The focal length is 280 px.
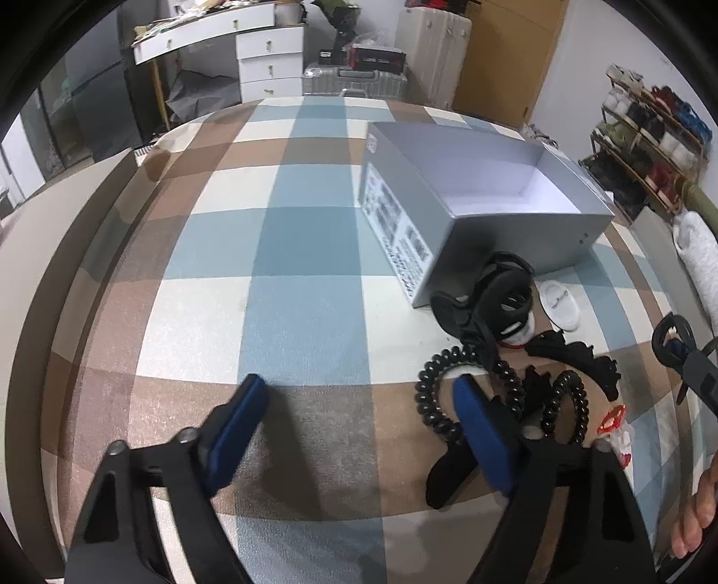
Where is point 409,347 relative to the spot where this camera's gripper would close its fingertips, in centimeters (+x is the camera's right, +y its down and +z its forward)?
(2.5, -1.4, 0.6)

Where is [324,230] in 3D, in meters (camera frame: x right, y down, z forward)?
(-0.022, -0.049, 0.174)

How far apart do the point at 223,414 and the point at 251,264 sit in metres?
0.097

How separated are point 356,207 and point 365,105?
258 millimetres

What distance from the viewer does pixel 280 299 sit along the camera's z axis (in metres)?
0.144

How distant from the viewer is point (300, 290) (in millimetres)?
148

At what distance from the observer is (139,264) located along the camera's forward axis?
146 mm

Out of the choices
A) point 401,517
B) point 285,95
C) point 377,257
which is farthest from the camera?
point 285,95

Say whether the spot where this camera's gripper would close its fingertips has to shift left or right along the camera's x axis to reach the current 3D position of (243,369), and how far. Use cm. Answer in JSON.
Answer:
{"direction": "left", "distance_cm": 5.5}

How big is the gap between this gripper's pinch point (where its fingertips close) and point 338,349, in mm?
17

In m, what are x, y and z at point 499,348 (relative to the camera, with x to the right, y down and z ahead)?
(0.079, 0.024, 0.140)

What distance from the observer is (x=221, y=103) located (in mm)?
1091

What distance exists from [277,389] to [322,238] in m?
0.097

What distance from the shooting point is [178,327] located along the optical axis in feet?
0.419

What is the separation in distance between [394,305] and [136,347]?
151 mm

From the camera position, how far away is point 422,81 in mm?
1052

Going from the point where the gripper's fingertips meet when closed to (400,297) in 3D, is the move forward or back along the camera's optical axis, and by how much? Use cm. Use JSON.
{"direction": "forward", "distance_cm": 2.2}

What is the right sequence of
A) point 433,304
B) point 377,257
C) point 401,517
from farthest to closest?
point 377,257, point 433,304, point 401,517

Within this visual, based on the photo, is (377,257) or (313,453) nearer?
(313,453)

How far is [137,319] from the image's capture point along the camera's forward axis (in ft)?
0.413

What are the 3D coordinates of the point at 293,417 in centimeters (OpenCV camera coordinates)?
(-2.9, 4.9, 11.3)

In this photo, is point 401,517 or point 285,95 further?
point 285,95

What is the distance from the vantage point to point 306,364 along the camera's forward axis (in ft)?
0.416

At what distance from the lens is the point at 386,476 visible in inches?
4.05

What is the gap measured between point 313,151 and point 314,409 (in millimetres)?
227

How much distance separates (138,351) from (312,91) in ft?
4.213
